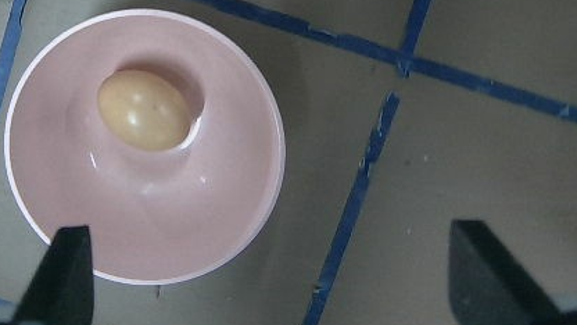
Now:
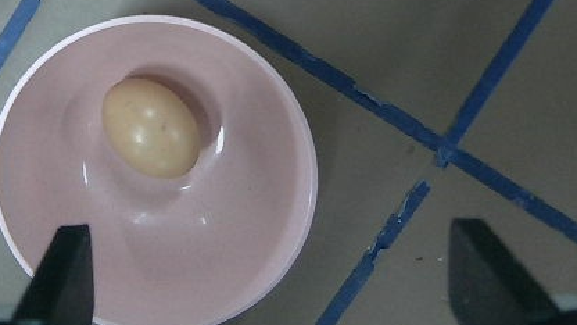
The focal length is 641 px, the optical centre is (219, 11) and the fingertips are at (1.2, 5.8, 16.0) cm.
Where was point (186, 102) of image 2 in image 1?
[168, 79]
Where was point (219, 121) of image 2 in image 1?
[201, 88]
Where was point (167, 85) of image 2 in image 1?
[147, 69]
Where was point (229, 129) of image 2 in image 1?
[211, 94]
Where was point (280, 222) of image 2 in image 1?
[265, 162]
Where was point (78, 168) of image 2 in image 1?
[89, 160]
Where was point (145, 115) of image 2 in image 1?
[135, 100]
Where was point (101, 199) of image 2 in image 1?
[117, 181]
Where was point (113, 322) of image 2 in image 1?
[145, 280]
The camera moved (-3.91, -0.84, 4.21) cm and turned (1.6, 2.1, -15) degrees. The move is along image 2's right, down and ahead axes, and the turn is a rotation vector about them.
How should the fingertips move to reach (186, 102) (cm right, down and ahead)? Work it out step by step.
Match in image 1: (168, 79)
Lens distortion: small
With the camera's turn undone = (168, 79) rotated by (-1.6, -2.1, 15) degrees = (126, 79)
Shift in x = 126 - 186 = -60 px
Pixels from centre = 126 - 219 = -93 px
Depth = (focal length · move right - pixels from centre · move ahead) / shift = (641 · (-3.91) - (-93) · 4.21) / (-60) = (-2506.31 - (-391.53)) / (-60) = -2114.78 / (-60) = 35.2 cm
Right of the camera = (x - centre x) · depth / focal length = (186 - 219) · 35.2 / 641 = -1.8 cm
Down from the camera = (y - centre y) · depth / focal length = (102 - 11) · 35.2 / 641 = 5.0 cm
Offset = (right, down, depth) - fingertips = (-1.8, 5.0, 35.2) - (1.2, 5.8, 16.0) = (-3.0, -0.8, 19.2) cm
Would closing now pinch that exact spot? no
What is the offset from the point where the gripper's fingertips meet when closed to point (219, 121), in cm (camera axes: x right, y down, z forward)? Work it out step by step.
Match in image 1: (201, 88)
Lens distortion: small
With the camera's turn undone = (201, 88) rotated by (-1.6, -2.1, 15) degrees = (156, 96)
Shift in x = 156 - 219 = -63 px
Pixels from centre = 156 - 219 = -63 px
Depth = (focal length · move right - pixels from centre · move ahead) / shift = (641 · (-3.91) - (-63) · 4.21) / (-63) = (-2506.31 - (-265.23)) / (-63) = -2241.08 / (-63) = 35.6 cm
Right of the camera = (x - centre x) · depth / focal length = (219 - 219) · 35.6 / 641 = 0.0 cm
Down from the camera = (y - centre y) · depth / focal length = (121 - 11) · 35.6 / 641 = 6.1 cm
Offset = (right, down, depth) - fingertips = (0.0, 6.1, 35.6) - (1.2, 5.8, 16.0) = (-1.2, 0.3, 19.6) cm
Would closing now pinch that exact spot? no
